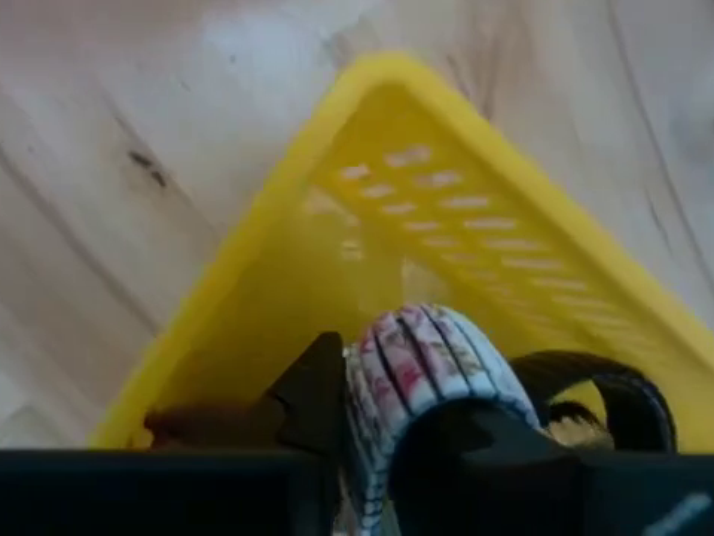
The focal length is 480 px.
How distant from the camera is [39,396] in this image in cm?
11.4

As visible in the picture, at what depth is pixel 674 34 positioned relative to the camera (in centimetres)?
15.2

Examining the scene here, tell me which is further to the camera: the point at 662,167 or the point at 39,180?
the point at 662,167

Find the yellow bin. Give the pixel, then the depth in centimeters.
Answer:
(460, 224), 10.9 centimeters

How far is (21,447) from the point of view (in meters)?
0.114

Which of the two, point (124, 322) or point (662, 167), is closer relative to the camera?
point (124, 322)

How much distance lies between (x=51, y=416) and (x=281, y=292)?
6.7 centimetres

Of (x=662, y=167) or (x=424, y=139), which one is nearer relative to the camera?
(x=424, y=139)

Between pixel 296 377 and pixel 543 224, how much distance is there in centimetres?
5.0

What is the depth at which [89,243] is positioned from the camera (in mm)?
112

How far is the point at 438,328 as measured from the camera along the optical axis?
0.082m

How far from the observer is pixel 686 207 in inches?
6.48

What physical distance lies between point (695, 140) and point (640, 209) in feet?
0.091

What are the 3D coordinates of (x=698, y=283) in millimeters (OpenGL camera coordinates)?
(114, -5, -172)

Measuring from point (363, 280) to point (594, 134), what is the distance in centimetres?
8.2

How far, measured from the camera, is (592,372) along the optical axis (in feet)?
0.357

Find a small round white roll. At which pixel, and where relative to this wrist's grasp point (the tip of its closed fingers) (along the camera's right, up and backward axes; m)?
(426,362), offset (0.010, 0.004, 0.033)

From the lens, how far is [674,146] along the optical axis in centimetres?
15.9

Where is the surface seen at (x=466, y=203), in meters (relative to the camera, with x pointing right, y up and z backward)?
(0.021, 0.013, -0.097)
